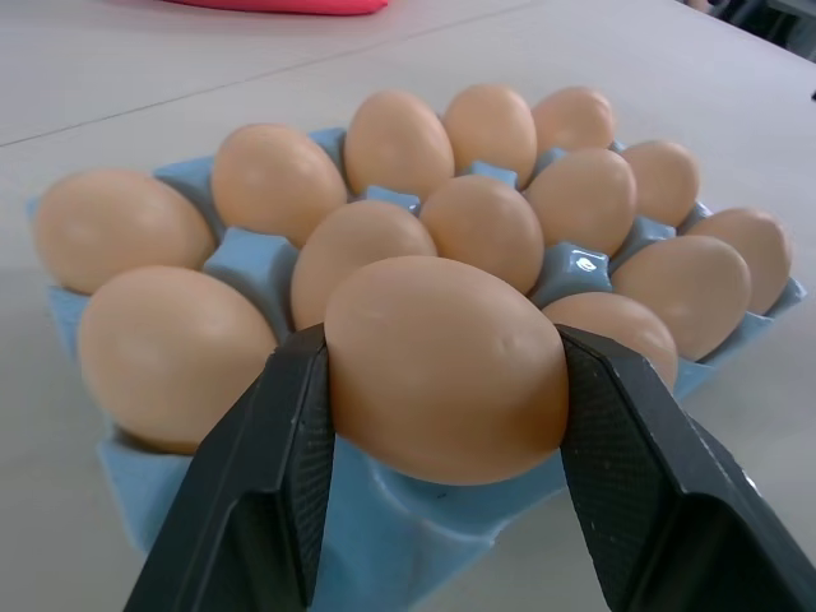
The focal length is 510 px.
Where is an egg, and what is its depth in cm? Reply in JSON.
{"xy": [174, 343], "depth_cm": 9.9}
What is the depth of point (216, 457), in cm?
6.3
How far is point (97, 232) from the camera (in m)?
0.123
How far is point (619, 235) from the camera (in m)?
0.170
